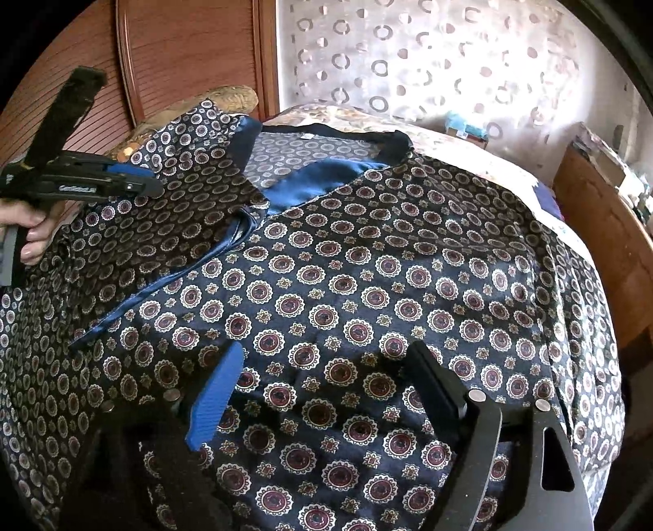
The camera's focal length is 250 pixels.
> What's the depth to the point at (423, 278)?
14.3 centimetres
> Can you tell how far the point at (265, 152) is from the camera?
25.1 centimetres
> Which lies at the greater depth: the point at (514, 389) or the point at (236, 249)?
The point at (236, 249)
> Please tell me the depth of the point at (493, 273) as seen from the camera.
14.5 centimetres
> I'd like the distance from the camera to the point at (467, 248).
15.8 centimetres
